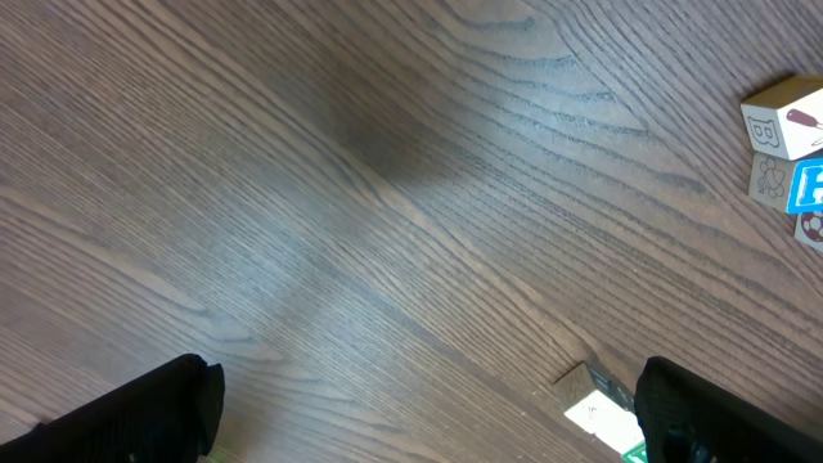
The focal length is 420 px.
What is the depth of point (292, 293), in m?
0.296
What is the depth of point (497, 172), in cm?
25.6
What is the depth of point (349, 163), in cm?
25.8
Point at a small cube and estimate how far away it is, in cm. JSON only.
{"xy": [781, 111], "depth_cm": 20.6}
